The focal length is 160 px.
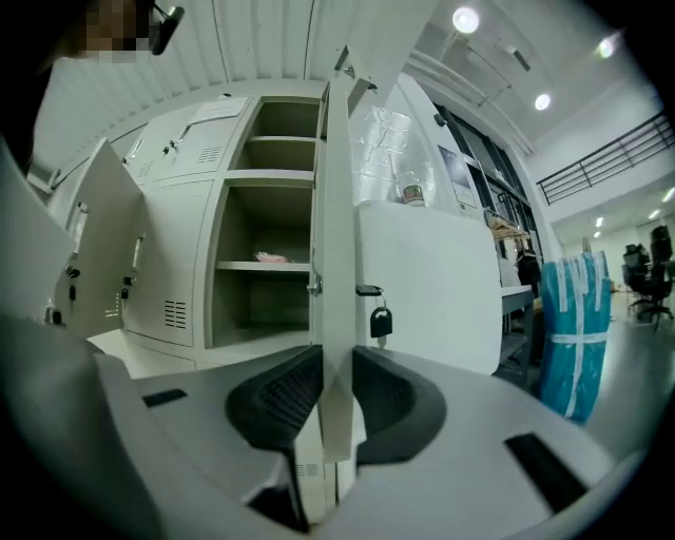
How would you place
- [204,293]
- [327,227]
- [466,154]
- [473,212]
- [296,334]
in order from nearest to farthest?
[327,227], [204,293], [296,334], [473,212], [466,154]

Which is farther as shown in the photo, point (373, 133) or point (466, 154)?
point (466, 154)

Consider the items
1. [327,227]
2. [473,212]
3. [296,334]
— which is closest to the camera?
[327,227]

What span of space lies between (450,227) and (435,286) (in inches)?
6.96

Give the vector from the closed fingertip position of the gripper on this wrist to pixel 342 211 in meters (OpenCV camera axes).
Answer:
(0.011, -0.095, 0.009)

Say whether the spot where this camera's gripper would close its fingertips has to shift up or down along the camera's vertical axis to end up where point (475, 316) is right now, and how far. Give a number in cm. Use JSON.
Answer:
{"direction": "down", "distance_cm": 8.4}

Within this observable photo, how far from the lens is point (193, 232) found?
30.0 cm

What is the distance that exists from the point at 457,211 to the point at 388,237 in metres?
1.221

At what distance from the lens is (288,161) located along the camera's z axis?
1.765 feet

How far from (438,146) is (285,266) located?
6.177 feet

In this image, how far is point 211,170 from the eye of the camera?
330mm

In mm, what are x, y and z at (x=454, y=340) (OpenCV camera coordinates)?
(290, 181, 319)

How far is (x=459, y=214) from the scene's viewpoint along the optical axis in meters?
1.072

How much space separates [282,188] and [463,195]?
1564mm

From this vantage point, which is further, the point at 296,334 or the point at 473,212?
the point at 473,212

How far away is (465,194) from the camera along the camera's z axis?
115.8 centimetres

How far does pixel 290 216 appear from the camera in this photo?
58.6 centimetres

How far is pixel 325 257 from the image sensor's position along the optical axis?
11.0 cm

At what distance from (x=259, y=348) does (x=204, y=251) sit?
0.855 feet

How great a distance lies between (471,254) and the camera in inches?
14.66

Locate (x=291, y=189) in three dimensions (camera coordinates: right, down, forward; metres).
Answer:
(-0.125, -0.217, 0.407)

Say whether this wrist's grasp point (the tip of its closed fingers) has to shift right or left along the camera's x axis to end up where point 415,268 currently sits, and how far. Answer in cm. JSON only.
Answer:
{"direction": "right", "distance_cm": 17.7}

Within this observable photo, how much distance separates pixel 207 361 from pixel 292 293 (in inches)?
18.27

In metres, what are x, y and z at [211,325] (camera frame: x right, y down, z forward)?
(-0.294, 0.137, 0.303)

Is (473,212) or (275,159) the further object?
(473,212)

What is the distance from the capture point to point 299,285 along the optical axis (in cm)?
72.1

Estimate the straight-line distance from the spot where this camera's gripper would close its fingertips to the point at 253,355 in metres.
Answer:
0.278
